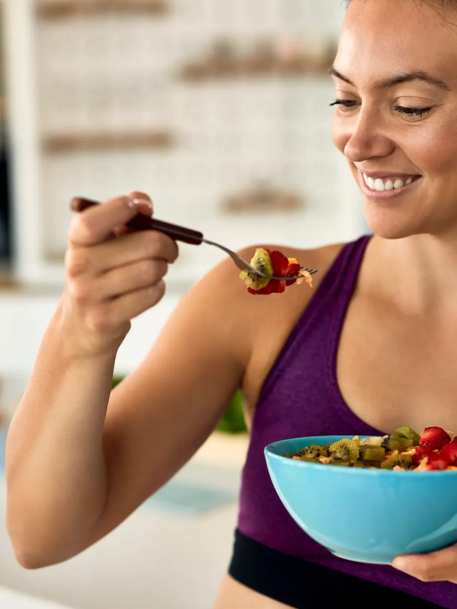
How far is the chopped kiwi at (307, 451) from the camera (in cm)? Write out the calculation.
Edge pixels: (294, 455), (323, 447)
Actual span ≈ 2.7 cm
Span in pixels = √((323 − 294)² + (455 − 447)²) = 30 px
Focal length ≈ 900 px
Distance from the camera = focal length × actual span ÷ span in pixels = 900 × 2.7 ÷ 30 = 81.0 cm
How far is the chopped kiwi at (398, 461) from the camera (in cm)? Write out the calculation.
Edge pixels: (380, 464), (412, 464)
Actual span ≈ 2.6 cm
Span in pixels = 412 − 380 = 32 px
Distance from the camera = focal length × actual span ÷ span in pixels = 900 × 2.6 ÷ 32 = 73.1 cm
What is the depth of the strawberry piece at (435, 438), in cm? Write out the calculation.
Edge pixels: (419, 439), (451, 439)
Actual span ≈ 2.7 cm
Span in pixels = 451 − 419 = 32 px
Distance from the camera = focal length × actual span ÷ span in pixels = 900 × 2.7 ÷ 32 = 75.9 cm
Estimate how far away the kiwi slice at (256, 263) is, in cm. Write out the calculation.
Edge pixels: (269, 253), (246, 286)
Actual span ≈ 3.7 cm
Span in pixels = √((269 − 246)² + (286 − 253)²) = 40 px
Distance from the camera = focal length × actual span ÷ span in pixels = 900 × 3.7 ÷ 40 = 83.2 cm
